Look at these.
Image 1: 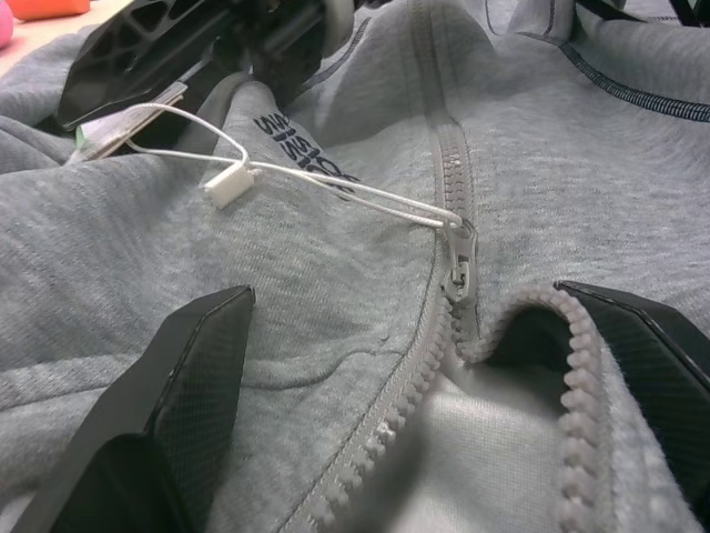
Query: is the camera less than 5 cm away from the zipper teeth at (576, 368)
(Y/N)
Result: N
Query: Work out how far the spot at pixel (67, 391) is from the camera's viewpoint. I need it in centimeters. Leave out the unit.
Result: 8.2
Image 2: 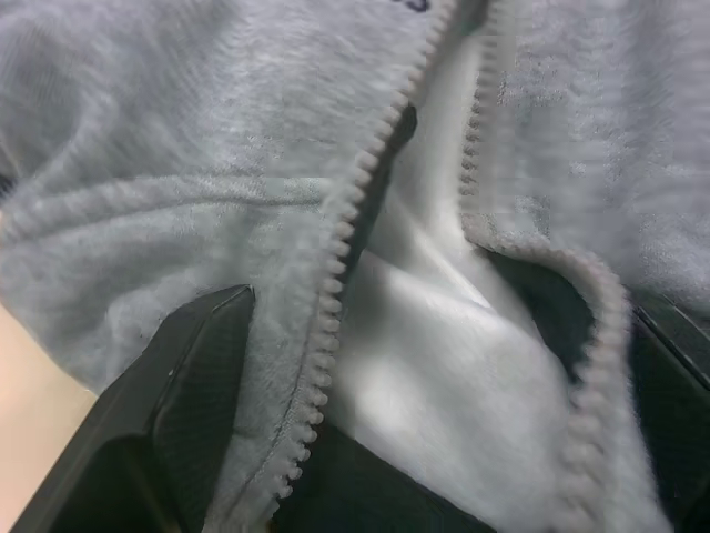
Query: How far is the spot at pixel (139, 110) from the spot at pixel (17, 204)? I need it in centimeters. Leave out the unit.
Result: 3.3
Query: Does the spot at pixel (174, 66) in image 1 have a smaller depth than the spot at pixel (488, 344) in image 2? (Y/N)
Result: N
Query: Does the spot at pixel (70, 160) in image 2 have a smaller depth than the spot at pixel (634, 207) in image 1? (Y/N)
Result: Y
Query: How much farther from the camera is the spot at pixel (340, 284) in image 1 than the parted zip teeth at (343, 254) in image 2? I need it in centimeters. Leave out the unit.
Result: 2.3
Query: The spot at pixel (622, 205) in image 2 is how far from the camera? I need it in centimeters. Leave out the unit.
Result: 8.9
